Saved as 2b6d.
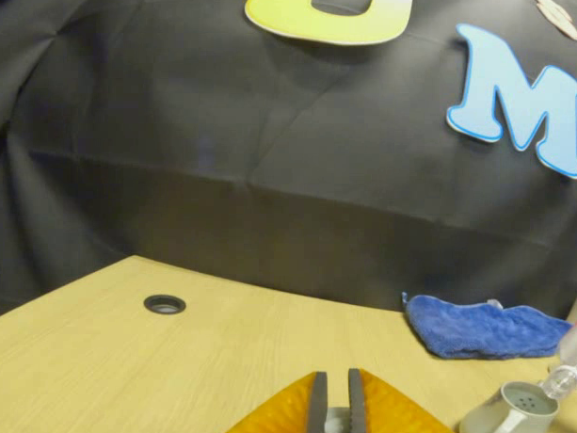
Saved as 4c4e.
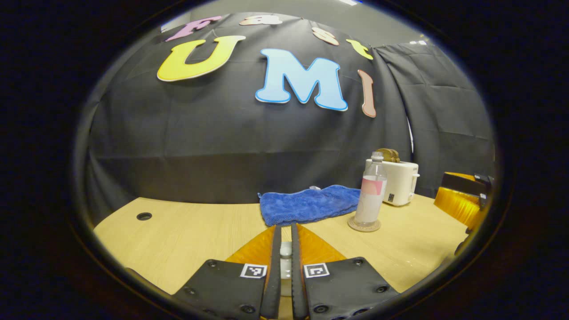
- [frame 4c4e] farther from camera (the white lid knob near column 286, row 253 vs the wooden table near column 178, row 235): wooden table
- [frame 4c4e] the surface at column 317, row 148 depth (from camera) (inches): 20.7
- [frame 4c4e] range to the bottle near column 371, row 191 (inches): 11.0
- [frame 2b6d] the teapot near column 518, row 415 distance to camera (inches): 4.9
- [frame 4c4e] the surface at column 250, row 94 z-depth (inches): 16.6
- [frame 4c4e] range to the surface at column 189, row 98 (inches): 14.0
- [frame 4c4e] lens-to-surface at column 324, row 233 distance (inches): 11.8
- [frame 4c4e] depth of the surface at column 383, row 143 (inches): 25.8
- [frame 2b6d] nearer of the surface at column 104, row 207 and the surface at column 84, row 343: surface at column 84, row 343
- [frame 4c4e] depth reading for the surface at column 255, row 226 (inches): 13.1
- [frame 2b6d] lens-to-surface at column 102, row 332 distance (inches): 10.7
